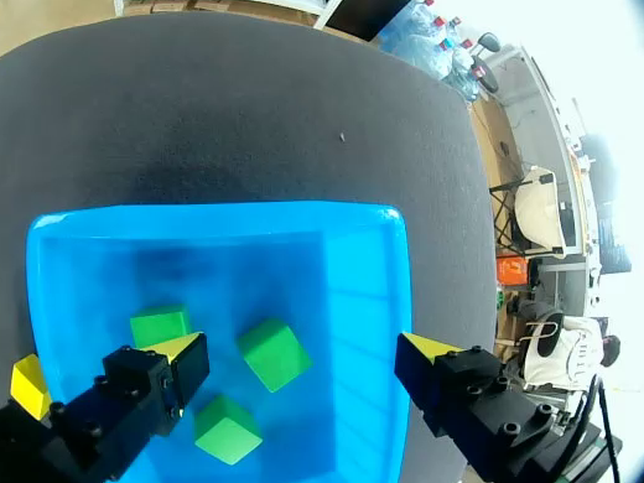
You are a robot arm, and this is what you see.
Prompt: I want to know how far the spot at (343, 69) is from the camera. I need it in cm. Format: JSON
Response: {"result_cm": 20.8}

Prompt: Estimate the distance between the camera and the spot at (242, 248). I need it in cm. Format: JSON
Response: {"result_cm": 15.4}

Prompt: Distance, the spot at (307, 378) to the spot at (156, 228) (cm)? Format: JSON
Response: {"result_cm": 14.0}

Prompt: what is distance between the spot at (242, 248) and the spot at (114, 197)
I need it in cm. Format: JSON
Response: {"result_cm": 9.3}

Prompt: So how far away from us is the spot at (156, 228) in this picture (cm)? Format: JSON
Response: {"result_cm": 7.6}

Prompt: Give the depth of the spot at (114, 197) relative to the camera. I need it in cm. Format: JSON
Response: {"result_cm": 12.6}

Prompt: Where along the depth axis is the spot at (282, 417), counting from the camera (cm)? Format: JSON
Response: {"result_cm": 15.3}

